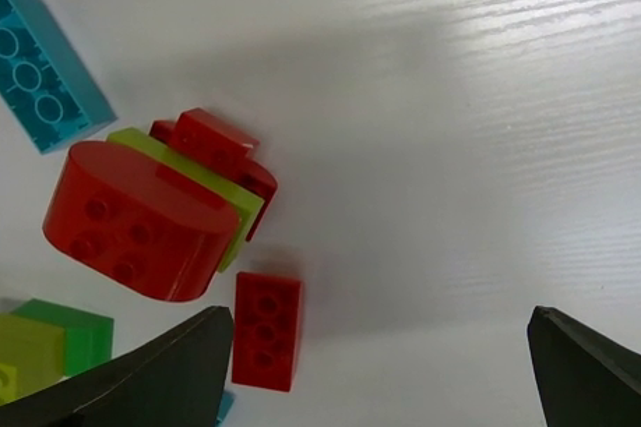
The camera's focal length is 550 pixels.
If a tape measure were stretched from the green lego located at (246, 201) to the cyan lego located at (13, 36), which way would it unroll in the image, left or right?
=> left
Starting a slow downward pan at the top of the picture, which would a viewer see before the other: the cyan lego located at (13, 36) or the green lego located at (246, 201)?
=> the cyan lego
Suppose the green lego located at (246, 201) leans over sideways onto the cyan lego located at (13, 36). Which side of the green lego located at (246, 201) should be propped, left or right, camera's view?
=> left
